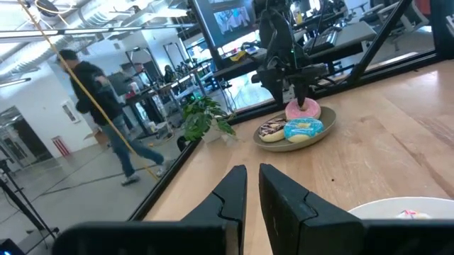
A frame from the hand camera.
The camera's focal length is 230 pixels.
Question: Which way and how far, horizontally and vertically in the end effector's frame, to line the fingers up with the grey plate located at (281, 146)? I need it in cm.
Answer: Right by 9.7 cm; down by 14.0 cm.

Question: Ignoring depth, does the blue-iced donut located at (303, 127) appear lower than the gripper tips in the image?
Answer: No.

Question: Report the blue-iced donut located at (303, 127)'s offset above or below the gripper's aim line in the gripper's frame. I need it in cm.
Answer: Down by 10.7 cm.

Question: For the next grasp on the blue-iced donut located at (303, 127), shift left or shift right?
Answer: Right.

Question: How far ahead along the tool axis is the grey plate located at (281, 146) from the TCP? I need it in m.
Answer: 0.341 m.

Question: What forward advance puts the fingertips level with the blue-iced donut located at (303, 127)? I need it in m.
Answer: 0.363 m.

